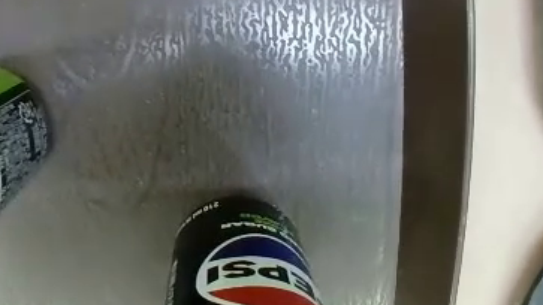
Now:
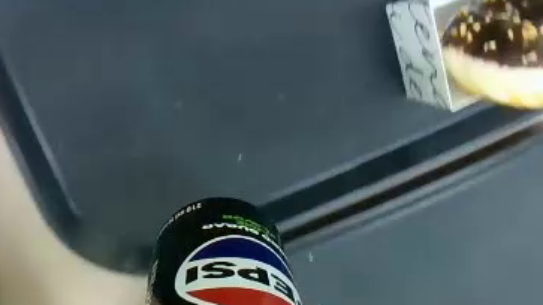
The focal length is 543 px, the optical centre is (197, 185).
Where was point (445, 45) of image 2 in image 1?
out of view
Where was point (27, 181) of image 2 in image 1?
[539, 20]
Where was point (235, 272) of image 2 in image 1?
moved
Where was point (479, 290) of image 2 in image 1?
out of view
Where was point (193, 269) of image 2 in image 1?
moved
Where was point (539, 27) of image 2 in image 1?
out of view
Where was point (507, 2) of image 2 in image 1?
out of view
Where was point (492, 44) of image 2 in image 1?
out of view
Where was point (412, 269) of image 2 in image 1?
out of view
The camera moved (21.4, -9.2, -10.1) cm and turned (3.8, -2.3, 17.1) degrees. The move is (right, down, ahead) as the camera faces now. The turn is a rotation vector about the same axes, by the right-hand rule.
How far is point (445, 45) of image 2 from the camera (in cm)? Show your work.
Match in image 1: out of view, so can't triangulate
Estimated depth ≈ 22.4 cm
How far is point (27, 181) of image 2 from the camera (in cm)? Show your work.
Match in image 1: (539, 20)
Lens distortion: too large to triangulate
Estimated depth ≈ 28.4 cm
